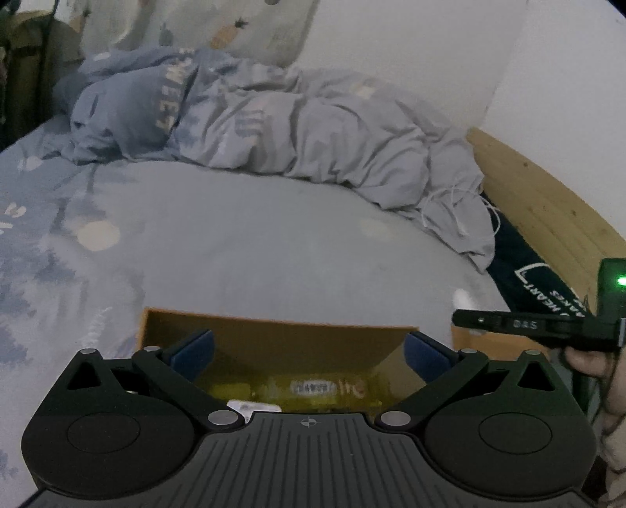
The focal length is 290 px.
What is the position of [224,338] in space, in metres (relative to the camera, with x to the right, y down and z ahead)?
(-0.082, 0.073, 0.263)

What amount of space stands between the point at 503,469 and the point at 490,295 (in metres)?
0.843

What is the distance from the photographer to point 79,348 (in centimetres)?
25.8

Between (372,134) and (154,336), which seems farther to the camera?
(372,134)

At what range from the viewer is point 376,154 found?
89.9 cm

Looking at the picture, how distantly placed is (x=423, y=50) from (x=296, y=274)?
4.284ft

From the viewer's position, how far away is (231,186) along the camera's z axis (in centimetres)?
66.6

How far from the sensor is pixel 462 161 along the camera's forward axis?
104.4cm

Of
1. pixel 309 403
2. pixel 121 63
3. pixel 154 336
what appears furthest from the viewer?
pixel 121 63

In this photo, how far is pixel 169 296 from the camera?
1.239 feet

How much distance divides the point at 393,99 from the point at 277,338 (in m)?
1.017

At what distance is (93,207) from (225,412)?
571 millimetres

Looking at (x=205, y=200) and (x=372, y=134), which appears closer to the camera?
(x=205, y=200)

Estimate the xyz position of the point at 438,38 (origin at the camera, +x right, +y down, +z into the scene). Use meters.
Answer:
(0.623, -1.096, 1.022)

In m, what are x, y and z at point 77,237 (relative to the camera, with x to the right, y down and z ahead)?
(-0.395, -0.041, 0.379)

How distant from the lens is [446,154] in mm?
1038

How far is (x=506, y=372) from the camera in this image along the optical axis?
0.074 m

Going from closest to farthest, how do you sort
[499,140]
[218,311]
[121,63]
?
[218,311], [121,63], [499,140]

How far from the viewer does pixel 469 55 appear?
1.078 meters

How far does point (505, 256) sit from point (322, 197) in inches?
25.51

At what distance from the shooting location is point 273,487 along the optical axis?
0.040m

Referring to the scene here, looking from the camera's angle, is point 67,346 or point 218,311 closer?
point 67,346

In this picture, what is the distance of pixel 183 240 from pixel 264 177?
35.9cm
